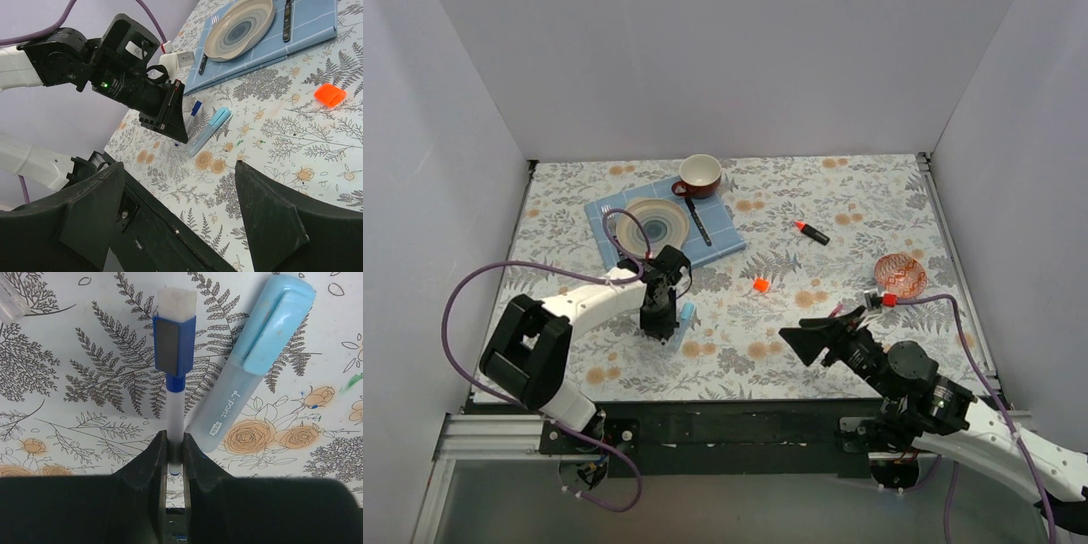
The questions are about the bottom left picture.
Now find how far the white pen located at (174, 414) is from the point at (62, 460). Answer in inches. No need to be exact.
5 in

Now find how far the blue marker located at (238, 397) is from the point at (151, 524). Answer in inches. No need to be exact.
4 in

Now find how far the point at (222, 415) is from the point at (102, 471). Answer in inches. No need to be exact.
5 in

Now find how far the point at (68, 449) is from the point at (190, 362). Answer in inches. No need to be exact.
6 in

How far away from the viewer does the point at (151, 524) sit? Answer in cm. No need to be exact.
7 cm

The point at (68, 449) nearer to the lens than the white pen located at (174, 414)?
no

